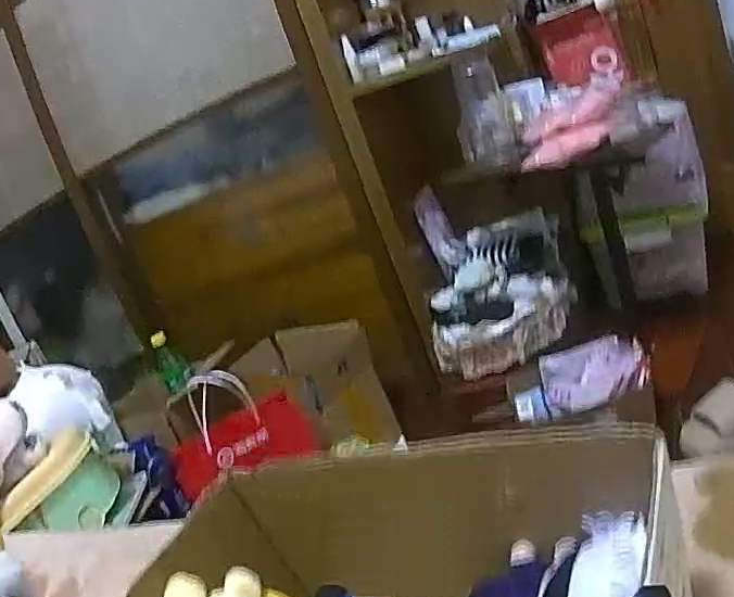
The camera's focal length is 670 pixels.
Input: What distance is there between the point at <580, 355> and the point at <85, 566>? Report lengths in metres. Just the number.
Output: 0.918
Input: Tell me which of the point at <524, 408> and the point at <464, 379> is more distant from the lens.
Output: point at <464, 379>
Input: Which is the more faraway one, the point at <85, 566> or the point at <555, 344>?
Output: point at <555, 344>
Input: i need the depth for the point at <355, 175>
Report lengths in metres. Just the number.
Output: 1.323
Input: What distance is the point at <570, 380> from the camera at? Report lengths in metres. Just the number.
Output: 1.133
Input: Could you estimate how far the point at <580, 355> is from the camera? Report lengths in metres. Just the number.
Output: 1.178
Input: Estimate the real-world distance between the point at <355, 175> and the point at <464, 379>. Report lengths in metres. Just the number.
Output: 0.458
